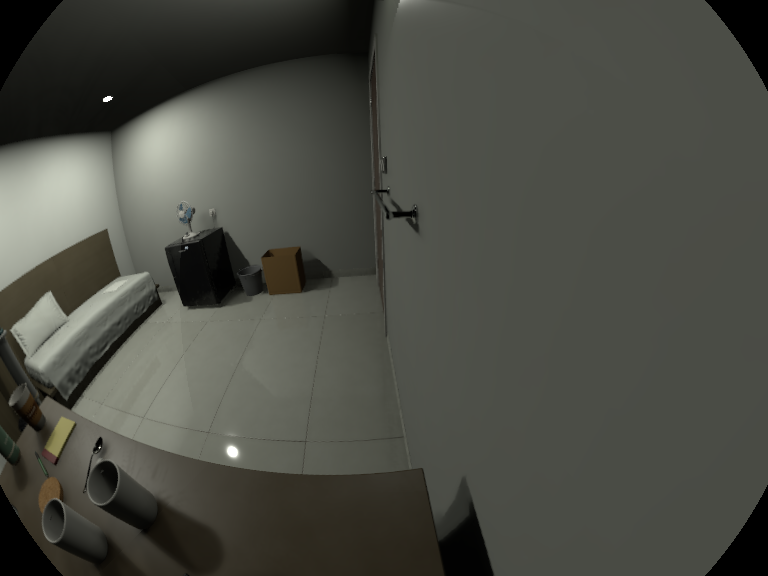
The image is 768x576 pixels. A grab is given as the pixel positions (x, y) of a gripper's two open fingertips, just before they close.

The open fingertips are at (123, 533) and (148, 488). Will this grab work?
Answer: No

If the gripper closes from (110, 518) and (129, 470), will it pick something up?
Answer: Yes

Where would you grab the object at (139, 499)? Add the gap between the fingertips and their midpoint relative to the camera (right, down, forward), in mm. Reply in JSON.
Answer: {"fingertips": [[106, 515], [127, 469]], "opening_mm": 90, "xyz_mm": [-375, 285, 134]}

